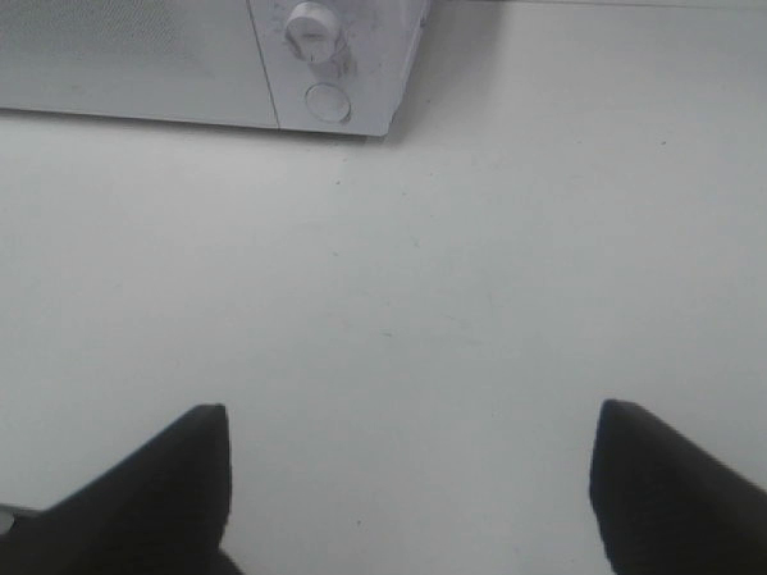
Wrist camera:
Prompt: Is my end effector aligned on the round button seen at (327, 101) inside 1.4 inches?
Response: no

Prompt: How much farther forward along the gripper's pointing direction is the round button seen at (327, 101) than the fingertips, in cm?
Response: 41.4 centimeters

